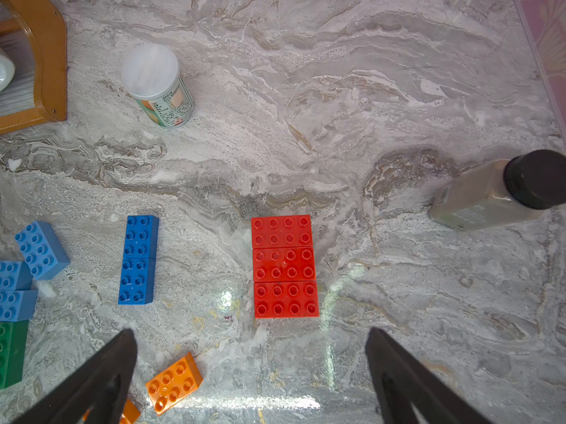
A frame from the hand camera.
- the red block near x=280, y=299 distance (gripper tips): 15.1 centimetres.
